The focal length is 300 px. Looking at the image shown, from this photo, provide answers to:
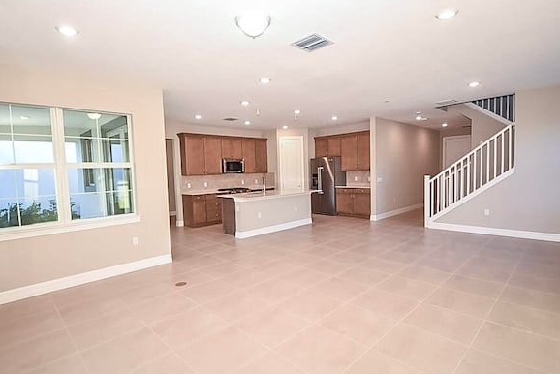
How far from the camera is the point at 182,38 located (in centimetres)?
283

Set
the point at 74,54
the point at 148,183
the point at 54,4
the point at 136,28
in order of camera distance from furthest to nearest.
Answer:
the point at 148,183 → the point at 74,54 → the point at 136,28 → the point at 54,4

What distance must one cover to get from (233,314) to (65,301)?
197 cm

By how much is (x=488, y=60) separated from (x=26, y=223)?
597 cm

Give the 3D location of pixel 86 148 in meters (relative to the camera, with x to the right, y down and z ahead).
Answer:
(-2.60, -0.51, 3.92)

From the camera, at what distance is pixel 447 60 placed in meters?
3.76

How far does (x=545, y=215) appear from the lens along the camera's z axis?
5.40 m

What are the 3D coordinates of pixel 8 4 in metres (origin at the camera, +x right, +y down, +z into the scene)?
(-2.01, -1.35, 2.16)

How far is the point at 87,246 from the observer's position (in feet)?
12.5

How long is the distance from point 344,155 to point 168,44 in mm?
6462

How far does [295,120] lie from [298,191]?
74.7 inches

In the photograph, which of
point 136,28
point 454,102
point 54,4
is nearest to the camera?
point 54,4

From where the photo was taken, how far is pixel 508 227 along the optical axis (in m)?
5.78

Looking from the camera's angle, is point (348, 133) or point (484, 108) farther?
point (348, 133)

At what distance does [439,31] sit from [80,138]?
14.3ft

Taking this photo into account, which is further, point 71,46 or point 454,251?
point 454,251

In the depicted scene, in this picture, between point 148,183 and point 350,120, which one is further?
point 350,120

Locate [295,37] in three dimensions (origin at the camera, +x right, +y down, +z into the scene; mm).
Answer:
(140, -1438, 2910)

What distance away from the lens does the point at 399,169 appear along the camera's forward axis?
8653mm

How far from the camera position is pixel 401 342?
2.39 metres

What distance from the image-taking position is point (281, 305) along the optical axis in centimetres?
306

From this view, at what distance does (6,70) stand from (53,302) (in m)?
2.64

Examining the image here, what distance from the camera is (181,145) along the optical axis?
7689mm
